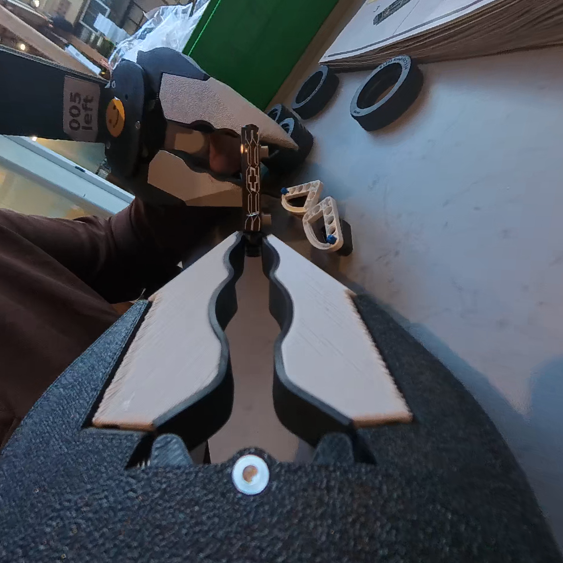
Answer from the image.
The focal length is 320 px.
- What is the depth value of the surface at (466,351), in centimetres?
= 12.0
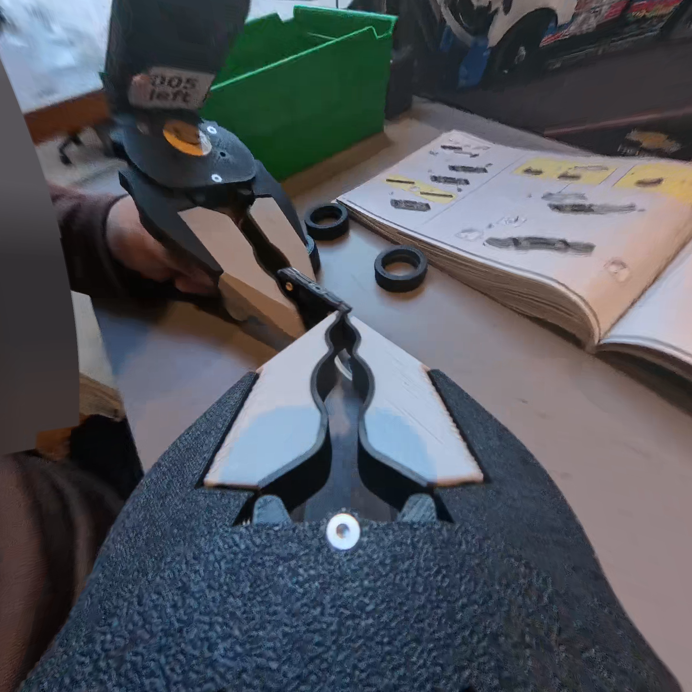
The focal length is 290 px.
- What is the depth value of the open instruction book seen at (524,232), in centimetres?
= 21.9
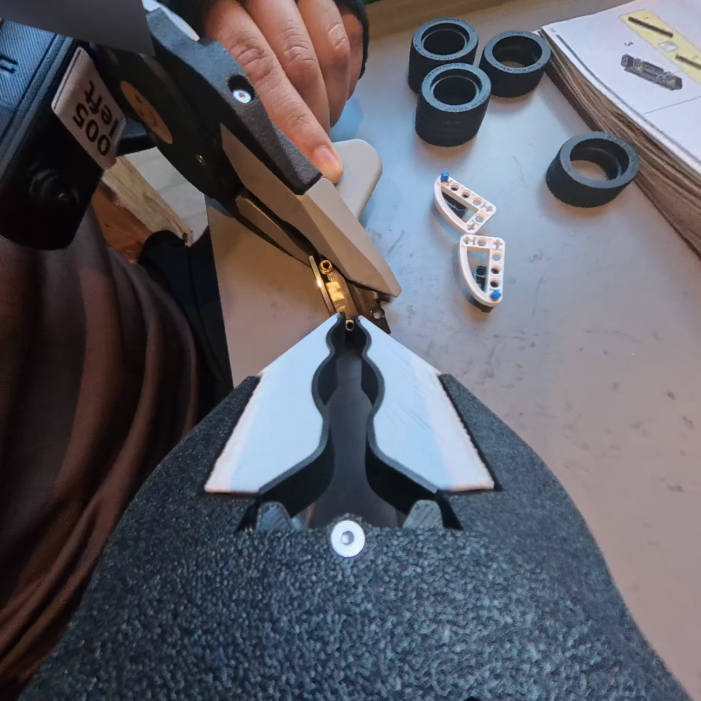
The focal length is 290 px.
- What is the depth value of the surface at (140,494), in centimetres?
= 6.2
